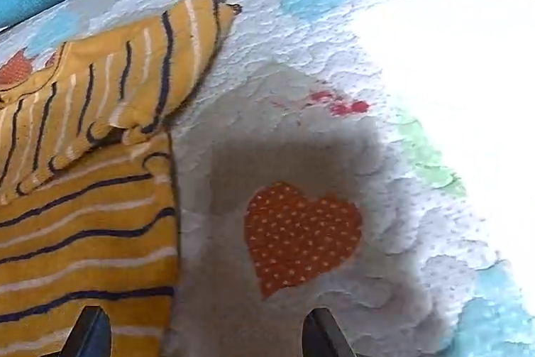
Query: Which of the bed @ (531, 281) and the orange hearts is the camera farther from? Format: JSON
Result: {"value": "orange hearts"}
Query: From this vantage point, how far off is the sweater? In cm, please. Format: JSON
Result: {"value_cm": 24.6}
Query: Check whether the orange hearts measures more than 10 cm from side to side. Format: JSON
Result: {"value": false}
